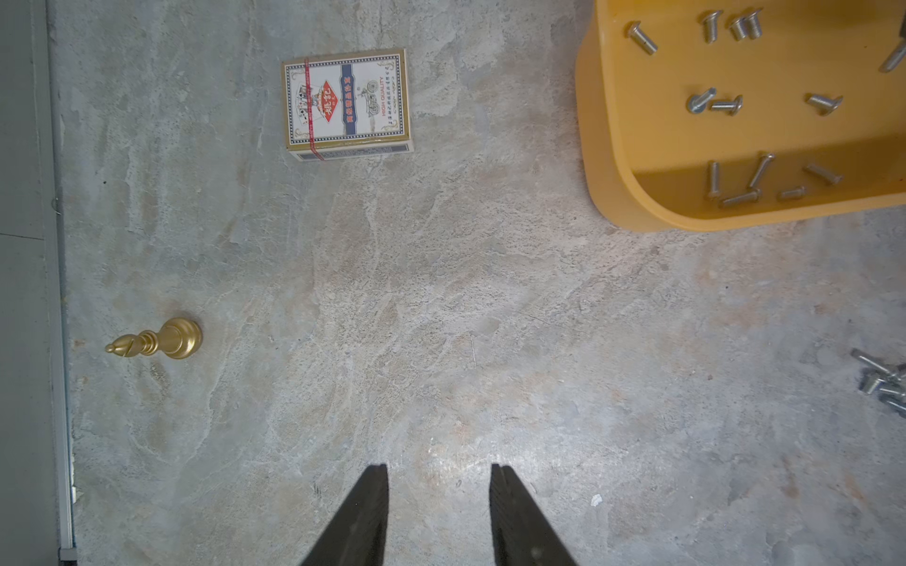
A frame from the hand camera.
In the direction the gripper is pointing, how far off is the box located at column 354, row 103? 18.7 cm
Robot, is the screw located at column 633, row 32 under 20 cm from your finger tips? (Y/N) N
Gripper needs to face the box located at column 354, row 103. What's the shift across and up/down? Left 6.0 cm, up 10.1 cm
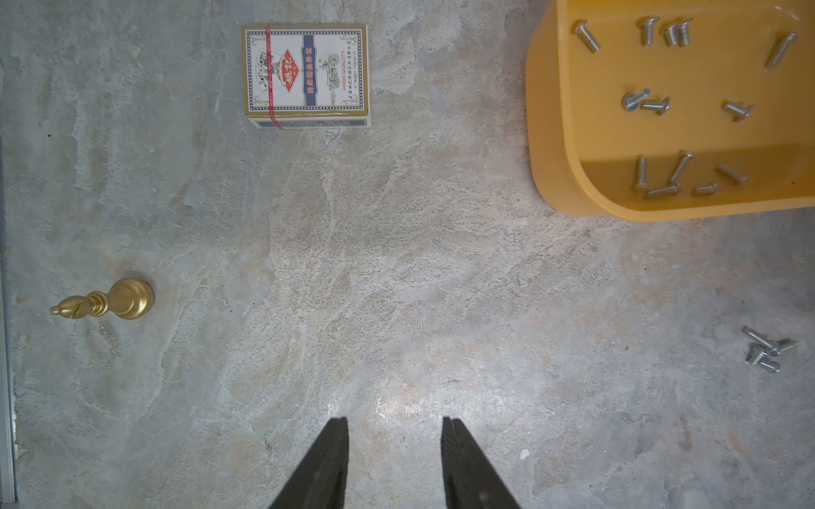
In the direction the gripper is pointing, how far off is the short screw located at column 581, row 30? 19.9 cm
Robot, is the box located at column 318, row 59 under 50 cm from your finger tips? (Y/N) Y
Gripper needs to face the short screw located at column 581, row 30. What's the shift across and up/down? Right 13.6 cm, up 13.9 cm
